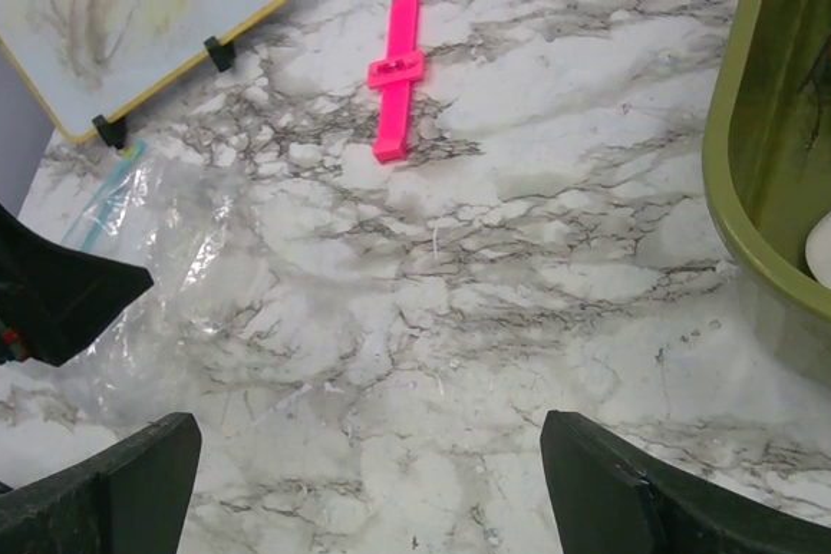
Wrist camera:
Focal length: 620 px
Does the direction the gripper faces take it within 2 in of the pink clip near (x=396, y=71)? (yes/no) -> no
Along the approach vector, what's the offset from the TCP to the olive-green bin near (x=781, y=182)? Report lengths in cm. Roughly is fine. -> ~21 cm
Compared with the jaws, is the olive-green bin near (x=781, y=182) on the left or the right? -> right
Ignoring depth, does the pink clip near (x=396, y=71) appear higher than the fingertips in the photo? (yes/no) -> yes
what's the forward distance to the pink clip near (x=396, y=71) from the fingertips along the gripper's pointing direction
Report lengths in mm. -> ~418 mm
